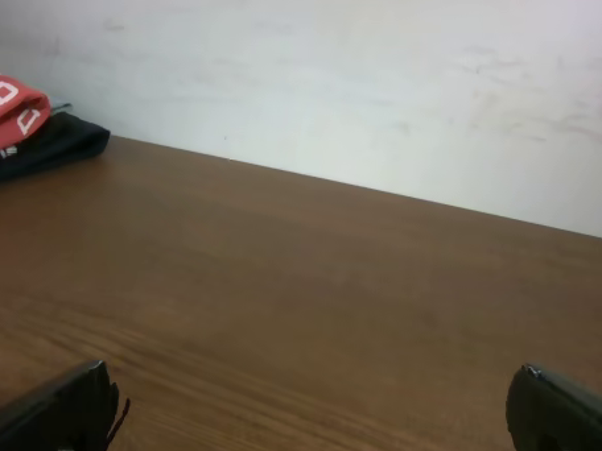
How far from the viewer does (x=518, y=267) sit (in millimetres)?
471

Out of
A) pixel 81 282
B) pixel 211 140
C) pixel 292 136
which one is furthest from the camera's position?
pixel 211 140

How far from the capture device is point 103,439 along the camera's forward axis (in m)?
0.09

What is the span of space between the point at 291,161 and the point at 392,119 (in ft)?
0.54

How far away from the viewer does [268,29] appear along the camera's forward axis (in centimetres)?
57.1

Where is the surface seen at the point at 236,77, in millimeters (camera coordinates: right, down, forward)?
(-91, -213, 617)

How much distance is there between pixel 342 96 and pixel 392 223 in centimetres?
18.7

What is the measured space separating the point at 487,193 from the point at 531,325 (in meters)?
0.24

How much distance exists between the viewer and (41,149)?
576mm

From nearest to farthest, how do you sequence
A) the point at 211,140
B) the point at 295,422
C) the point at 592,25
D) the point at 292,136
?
the point at 295,422 → the point at 592,25 → the point at 292,136 → the point at 211,140

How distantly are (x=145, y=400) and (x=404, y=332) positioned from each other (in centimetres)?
20.8

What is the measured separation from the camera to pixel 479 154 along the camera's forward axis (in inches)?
22.01

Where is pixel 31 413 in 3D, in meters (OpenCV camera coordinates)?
(-0.043, 0.030, 0.069)

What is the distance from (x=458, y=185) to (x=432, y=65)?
0.17 metres

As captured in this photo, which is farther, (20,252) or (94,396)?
(20,252)

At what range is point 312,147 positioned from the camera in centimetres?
63.0

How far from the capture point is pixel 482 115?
0.54 metres

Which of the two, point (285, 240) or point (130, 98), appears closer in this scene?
point (285, 240)

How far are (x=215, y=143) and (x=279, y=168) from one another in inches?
4.33

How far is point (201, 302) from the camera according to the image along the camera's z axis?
377 mm

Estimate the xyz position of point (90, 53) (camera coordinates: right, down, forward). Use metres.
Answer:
(-0.330, -0.270, 0.674)

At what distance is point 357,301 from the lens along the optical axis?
0.40 meters

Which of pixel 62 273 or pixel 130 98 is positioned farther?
pixel 130 98
